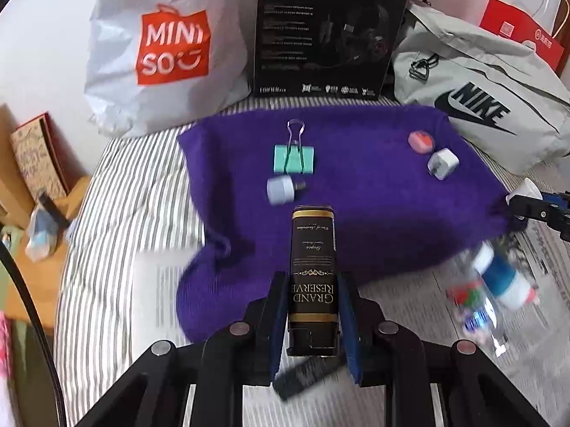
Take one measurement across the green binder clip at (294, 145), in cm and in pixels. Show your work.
Real span: about 5.7 cm
Endpoints: (293, 173), (295, 119)
Span in the image = sqrt((295 - 293)^2 + (173 - 119)^2) = 54 px
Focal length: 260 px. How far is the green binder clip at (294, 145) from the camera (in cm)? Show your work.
Depth = focal length * real span / span in the image = 260 * 5.7 / 54 = 27.4 cm
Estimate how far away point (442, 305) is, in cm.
20.2
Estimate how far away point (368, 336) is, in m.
0.073
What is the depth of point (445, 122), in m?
0.328
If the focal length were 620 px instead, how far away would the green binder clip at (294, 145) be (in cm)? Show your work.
Depth = focal length * real span / span in the image = 620 * 5.7 / 54 = 65.4 cm
